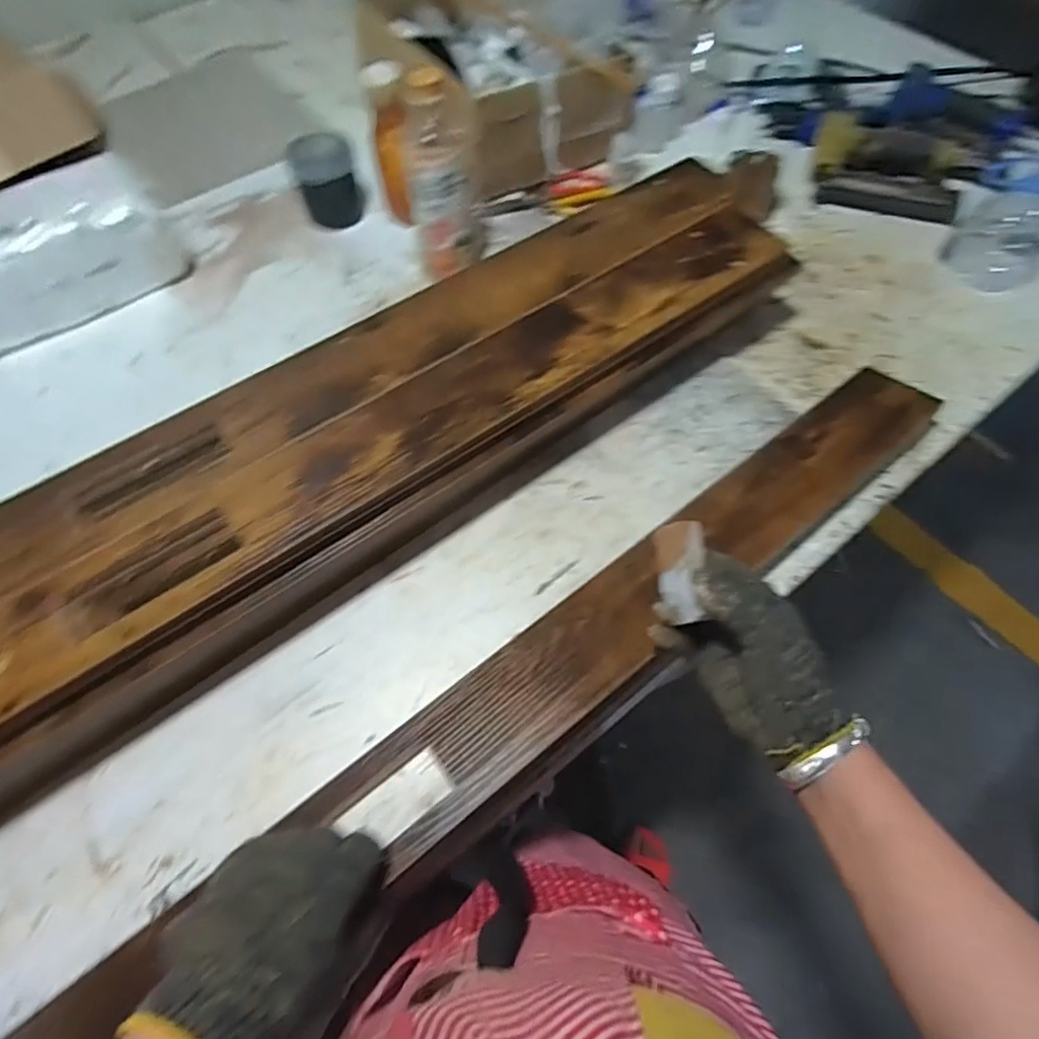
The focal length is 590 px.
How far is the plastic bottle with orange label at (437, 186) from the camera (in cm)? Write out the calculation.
Edge pixels: (425, 64), (450, 275)
True size: about 22.8 cm
Size in the image = sqrt((450 - 425)^2 + (275 - 64)^2) = 212 px
Distance from the camera = focal length * true size / size in the image = 590 * 22.8 / 212 = 63.5 cm
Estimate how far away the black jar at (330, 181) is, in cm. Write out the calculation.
Edge pixels: (310, 133), (347, 229)
True size: about 13.0 cm
Size in the image = sqrt((347 - 310)^2 + (229 - 133)^2) = 103 px
Distance from the camera = focal length * true size / size in the image = 590 * 13.0 / 103 = 74.5 cm
